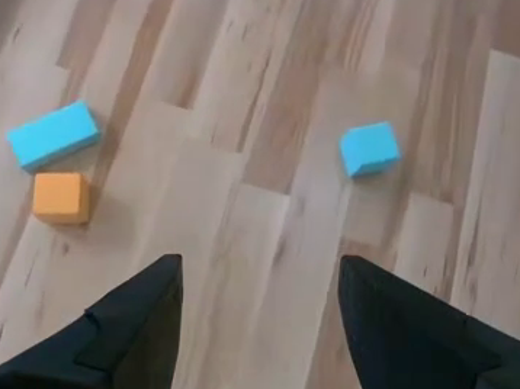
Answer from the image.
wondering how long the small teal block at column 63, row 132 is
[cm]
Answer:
Around 6.0 cm.
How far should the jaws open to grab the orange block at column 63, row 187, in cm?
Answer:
Around 3.5 cm.
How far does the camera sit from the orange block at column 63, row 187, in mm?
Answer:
Around 319 mm.
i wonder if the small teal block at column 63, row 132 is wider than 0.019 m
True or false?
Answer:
True.
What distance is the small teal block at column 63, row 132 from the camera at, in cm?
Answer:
Around 34.4 cm.
